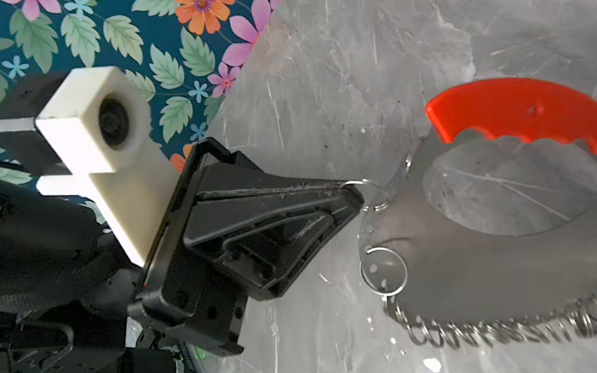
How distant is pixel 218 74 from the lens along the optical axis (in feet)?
2.291

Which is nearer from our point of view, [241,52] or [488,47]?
[488,47]

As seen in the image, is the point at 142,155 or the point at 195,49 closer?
the point at 142,155

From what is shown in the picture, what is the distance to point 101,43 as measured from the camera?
600 mm

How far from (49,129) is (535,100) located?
20.8 centimetres

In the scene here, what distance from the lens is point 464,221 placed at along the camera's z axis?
11.82 inches

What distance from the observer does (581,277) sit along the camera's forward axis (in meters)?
0.235

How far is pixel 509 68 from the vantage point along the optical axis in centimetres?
31.2

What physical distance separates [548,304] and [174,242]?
0.736 ft

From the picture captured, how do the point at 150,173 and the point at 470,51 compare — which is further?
the point at 470,51

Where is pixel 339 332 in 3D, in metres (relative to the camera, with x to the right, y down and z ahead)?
(0.037, 0.118, 0.351)

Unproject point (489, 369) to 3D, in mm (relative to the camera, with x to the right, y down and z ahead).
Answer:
(127, 113, 259)

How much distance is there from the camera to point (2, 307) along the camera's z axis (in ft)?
0.691

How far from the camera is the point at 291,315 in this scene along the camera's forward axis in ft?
1.297

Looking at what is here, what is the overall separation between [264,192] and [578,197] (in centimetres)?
20.7

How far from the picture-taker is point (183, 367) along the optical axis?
47.5 centimetres

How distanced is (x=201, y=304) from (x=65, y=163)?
8.3 cm

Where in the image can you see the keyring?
[503,274]
